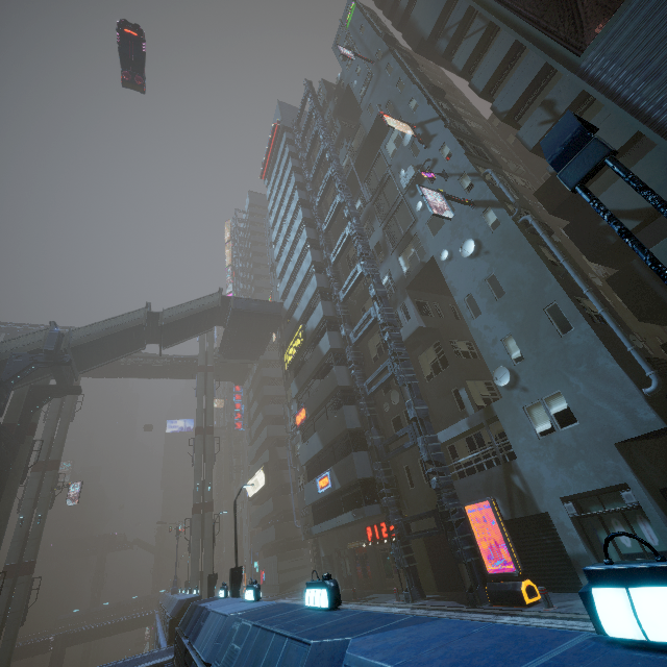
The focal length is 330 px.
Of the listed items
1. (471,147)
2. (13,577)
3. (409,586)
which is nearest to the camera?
(409,586)

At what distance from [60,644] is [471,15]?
292 feet

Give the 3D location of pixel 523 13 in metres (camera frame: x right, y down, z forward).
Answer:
(18.29, -30.81, 32.06)

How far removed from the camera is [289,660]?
167 inches

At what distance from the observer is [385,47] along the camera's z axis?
26547 millimetres

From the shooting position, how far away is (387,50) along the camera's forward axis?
2622 cm

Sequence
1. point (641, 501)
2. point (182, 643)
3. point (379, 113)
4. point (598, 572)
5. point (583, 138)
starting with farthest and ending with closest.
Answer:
point (379, 113)
point (182, 643)
point (641, 501)
point (583, 138)
point (598, 572)

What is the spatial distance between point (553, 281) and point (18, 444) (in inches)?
1457

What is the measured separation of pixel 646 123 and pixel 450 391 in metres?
13.9

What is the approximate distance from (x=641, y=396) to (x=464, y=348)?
413 inches

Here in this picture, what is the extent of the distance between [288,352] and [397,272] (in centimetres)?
1441

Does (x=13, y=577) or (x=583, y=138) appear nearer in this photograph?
(x=583, y=138)

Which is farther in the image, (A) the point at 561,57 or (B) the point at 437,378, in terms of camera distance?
(B) the point at 437,378

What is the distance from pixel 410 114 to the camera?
22781 mm

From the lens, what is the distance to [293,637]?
451cm

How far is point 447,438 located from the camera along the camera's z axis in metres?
17.5

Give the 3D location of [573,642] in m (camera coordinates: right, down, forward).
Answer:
(1.72, 2.21, 2.38)

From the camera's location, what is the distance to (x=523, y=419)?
45.5 feet

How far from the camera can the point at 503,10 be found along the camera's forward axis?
14531mm

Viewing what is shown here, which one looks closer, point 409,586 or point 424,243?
point 409,586

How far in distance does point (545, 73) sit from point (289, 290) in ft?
84.7

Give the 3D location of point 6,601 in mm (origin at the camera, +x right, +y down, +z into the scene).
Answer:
(-28151, 23122, 28734)

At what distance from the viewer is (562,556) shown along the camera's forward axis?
12234 mm
